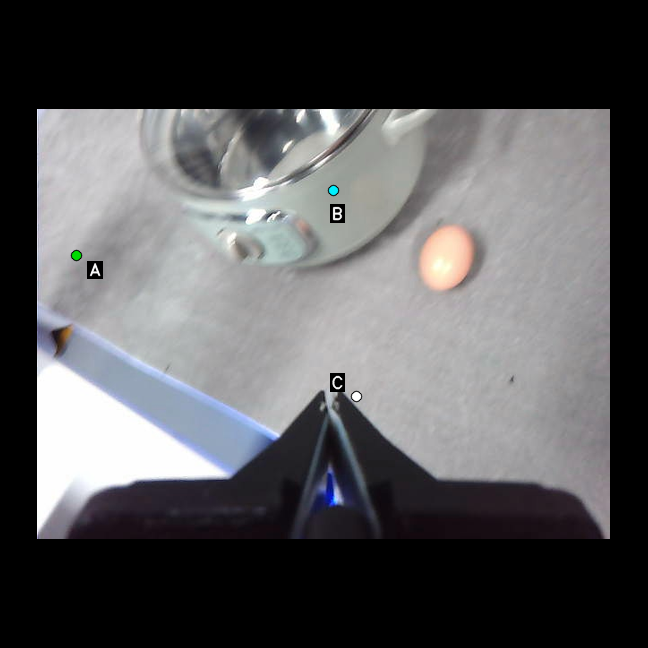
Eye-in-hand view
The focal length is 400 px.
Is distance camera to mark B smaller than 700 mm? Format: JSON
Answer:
{"estimate": true}
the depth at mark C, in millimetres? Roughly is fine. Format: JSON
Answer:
{"estimate_mm": 368}
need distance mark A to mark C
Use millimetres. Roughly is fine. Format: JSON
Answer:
{"estimate_mm": 454}
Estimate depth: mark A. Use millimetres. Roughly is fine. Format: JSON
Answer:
{"estimate_mm": 564}
